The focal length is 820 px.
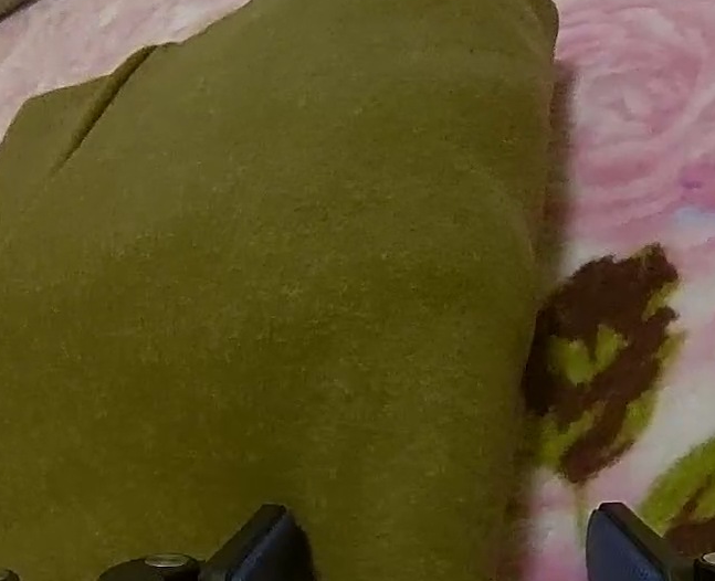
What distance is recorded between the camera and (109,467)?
0.164m

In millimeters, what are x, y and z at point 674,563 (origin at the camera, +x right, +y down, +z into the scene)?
(40, 35, 95)

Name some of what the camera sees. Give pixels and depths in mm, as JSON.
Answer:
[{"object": "folded garment", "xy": [259, 266], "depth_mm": 160}]

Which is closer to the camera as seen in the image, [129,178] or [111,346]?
[111,346]

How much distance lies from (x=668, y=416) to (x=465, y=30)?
0.101m

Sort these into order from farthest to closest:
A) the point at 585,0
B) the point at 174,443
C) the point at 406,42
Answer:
the point at 585,0 → the point at 406,42 → the point at 174,443

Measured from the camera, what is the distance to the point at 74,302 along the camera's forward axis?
0.592ft

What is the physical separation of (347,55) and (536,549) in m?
0.119

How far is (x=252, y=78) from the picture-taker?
200 mm

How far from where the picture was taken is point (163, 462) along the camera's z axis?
0.519ft

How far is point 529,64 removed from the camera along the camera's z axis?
0.191 m

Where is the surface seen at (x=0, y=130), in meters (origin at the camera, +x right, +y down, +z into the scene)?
(-0.260, -0.116, 0.552)

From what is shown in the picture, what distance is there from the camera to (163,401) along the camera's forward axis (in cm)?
16.1

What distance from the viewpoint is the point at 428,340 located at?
14.6 centimetres

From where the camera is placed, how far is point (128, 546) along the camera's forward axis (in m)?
0.157

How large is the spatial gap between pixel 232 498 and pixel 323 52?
0.106 metres

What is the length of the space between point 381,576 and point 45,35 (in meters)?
0.673

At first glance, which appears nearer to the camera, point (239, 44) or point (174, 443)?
point (174, 443)
